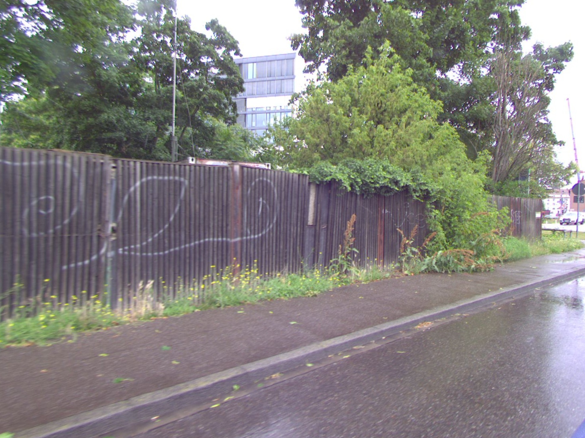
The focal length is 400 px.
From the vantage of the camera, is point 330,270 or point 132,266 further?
point 330,270

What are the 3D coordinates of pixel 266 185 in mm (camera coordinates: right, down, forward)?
(-450, -554, 6758)

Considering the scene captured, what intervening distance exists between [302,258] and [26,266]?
437cm

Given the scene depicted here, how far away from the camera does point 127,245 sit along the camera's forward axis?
17.1 feet

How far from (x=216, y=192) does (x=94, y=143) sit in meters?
18.2

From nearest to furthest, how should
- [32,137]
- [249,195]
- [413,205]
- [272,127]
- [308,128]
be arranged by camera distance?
[249,195] < [413,205] < [308,128] < [272,127] < [32,137]

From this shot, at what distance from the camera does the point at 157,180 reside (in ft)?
17.9

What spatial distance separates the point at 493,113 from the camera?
1635cm

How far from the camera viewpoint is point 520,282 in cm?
822

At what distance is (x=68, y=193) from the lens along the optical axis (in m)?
4.64

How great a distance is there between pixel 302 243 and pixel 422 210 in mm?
4330

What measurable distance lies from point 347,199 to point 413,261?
9.37ft

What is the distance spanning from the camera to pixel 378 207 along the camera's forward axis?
9032 mm

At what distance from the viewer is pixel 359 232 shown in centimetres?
859

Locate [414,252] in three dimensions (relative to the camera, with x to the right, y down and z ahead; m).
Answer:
(3.09, 0.83, 10.11)

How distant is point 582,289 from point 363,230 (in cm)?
455

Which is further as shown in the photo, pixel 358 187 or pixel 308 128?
pixel 308 128

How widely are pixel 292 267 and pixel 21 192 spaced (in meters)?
4.33

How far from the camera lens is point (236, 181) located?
252 inches

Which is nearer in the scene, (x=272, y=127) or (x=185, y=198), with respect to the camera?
(x=185, y=198)

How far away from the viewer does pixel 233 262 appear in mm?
6376

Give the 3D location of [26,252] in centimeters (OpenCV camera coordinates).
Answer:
(-300, 37, 446)

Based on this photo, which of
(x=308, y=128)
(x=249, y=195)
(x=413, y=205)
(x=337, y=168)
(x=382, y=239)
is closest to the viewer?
(x=249, y=195)
